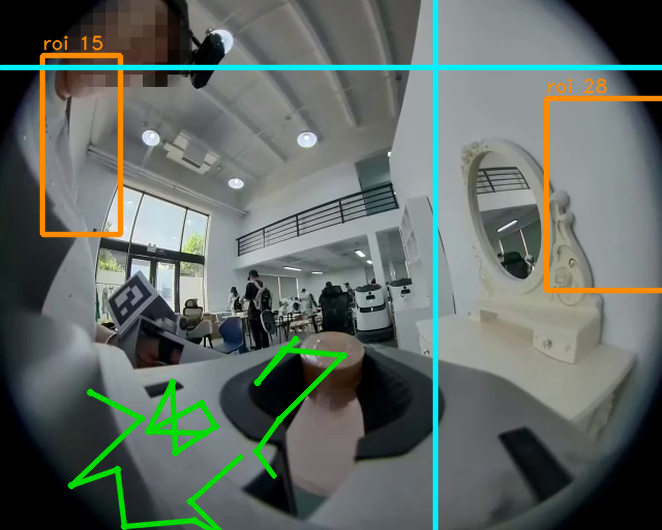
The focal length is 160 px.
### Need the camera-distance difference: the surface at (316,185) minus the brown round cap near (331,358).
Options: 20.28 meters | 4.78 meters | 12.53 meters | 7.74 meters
4.78 meters

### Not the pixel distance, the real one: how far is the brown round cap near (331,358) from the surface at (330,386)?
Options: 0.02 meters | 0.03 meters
0.02 meters

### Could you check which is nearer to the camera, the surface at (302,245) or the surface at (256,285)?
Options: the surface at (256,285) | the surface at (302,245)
the surface at (256,285)

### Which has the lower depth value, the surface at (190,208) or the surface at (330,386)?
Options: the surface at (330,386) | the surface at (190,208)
the surface at (330,386)

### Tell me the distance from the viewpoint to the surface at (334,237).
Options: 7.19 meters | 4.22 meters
4.22 meters

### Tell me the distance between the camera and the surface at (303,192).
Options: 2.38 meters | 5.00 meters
5.00 meters

